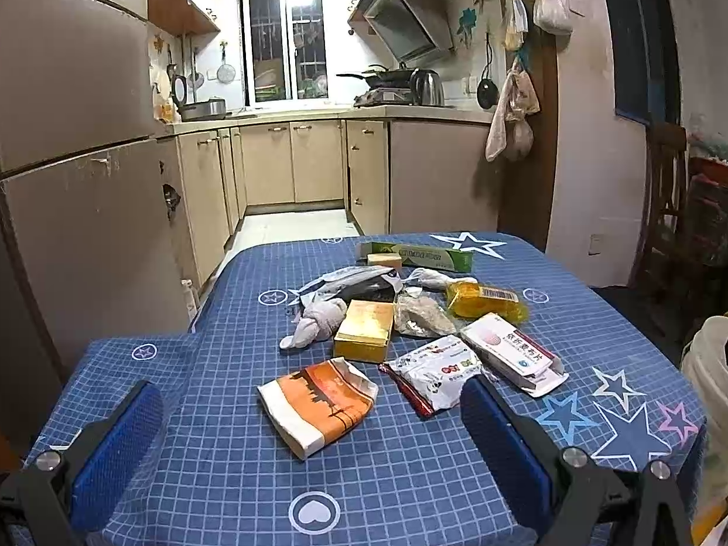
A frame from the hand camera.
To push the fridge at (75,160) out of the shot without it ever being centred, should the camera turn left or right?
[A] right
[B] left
[A]
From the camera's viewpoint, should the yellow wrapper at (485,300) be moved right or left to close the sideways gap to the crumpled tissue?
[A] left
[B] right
[A]
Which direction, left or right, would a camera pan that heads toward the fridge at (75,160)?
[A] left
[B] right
[A]
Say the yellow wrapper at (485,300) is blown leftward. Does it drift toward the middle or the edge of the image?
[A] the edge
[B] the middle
[B]
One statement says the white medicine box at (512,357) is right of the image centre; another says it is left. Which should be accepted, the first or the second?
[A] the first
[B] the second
[A]
